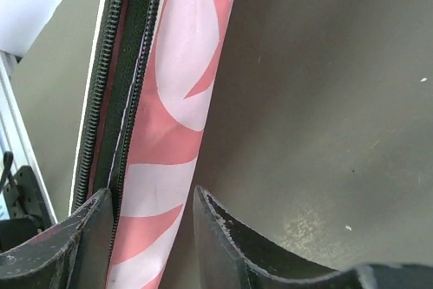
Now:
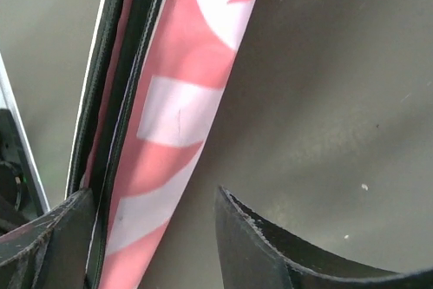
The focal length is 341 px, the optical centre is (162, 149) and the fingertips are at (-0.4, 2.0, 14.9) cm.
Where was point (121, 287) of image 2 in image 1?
out of view
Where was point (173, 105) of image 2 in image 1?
[150, 183]
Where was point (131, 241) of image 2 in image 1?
out of view
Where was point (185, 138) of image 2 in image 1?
[163, 207]
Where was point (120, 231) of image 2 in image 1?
out of view
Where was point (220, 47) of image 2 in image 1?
[186, 132]
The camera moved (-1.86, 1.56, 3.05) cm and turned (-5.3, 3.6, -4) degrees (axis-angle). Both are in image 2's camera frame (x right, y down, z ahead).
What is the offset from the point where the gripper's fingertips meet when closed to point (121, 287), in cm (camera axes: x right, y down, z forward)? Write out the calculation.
Same point in image 1: out of view, so can't triangulate
Depth ~ 16.8 cm
Right of the camera = (x - centre x) * depth / focal length = (121 - 162) * 16.8 / 341 = -2.0 cm
Down from the camera = (y - centre y) * depth / focal length = (287 - 149) * 16.8 / 341 = 6.8 cm
From the fingertips = (right, down, depth) - fingertips = (-2.0, 6.8, 16.8) - (-0.4, 2.0, 14.9) = (-1.6, 4.8, 1.9) cm
Between the fingers? no
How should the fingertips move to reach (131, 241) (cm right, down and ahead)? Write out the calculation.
Same point in image 1: out of view, so can't triangulate
Depth ~ 15.7 cm
Right of the camera = (x - centre x) * depth / focal length = (131 - 162) * 15.7 / 341 = -1.4 cm
Down from the camera = (y - centre y) * depth / focal length = (241 - 149) * 15.7 / 341 = 4.2 cm
From the fingertips = (right, down, depth) - fingertips = (-1.4, 4.2, 15.7) - (-0.4, 2.0, 14.9) = (-1.0, 2.2, 0.8) cm
Between the fingers? no
